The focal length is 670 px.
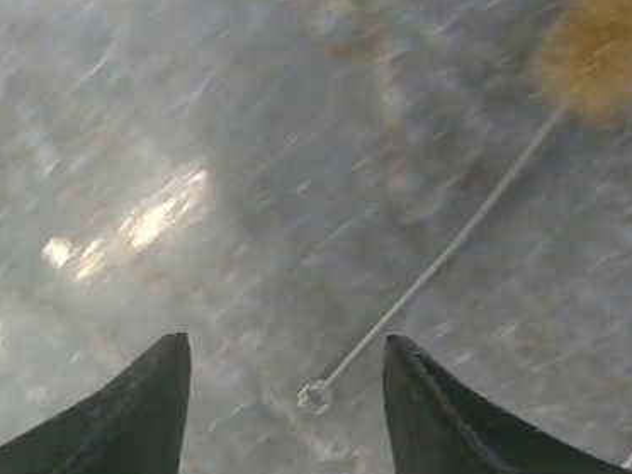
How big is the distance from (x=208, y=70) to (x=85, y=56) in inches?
1.20

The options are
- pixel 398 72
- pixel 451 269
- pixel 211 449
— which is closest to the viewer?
pixel 398 72

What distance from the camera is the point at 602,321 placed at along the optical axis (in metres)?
0.191

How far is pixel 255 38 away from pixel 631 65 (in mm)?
85

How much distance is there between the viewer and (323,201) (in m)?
0.178

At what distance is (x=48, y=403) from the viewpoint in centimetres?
20.5

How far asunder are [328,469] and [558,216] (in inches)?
4.21

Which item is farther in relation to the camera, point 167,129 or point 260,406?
point 260,406

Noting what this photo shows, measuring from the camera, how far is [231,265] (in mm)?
186

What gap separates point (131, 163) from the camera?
0.572 feet

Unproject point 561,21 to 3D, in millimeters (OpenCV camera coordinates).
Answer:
(54, -47, 148)

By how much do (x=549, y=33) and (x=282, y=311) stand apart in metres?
0.100

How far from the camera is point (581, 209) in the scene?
0.584 ft

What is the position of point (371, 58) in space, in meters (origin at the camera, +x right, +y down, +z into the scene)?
(0.013, -0.043, 0.163)

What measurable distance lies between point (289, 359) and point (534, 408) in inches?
2.94

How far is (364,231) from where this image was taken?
0.181 m

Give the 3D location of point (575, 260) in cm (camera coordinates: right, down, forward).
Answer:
(7.1, 0.7, 18.4)

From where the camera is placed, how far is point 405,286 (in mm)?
188

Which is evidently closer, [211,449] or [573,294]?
[573,294]

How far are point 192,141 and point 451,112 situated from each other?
0.066 metres

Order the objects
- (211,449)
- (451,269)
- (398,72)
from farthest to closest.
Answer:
(211,449) > (451,269) > (398,72)

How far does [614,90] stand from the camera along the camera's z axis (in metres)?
0.151

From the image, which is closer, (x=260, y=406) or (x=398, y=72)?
(x=398, y=72)
